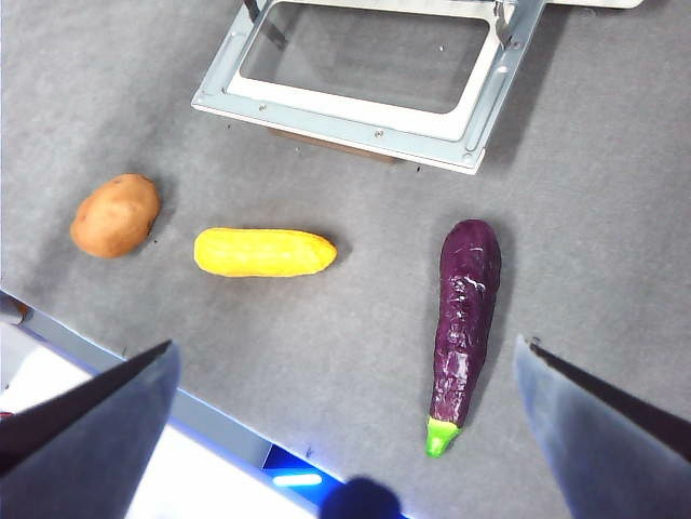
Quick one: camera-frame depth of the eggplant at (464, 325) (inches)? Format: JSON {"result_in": 13.0}
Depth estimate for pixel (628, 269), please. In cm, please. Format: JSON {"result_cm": 33.7}
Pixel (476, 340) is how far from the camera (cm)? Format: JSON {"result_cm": 33.2}
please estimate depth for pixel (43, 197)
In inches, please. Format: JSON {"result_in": 23.0}
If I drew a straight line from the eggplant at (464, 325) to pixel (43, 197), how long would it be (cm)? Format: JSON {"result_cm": 52.6}
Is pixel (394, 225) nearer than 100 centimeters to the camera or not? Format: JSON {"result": true}
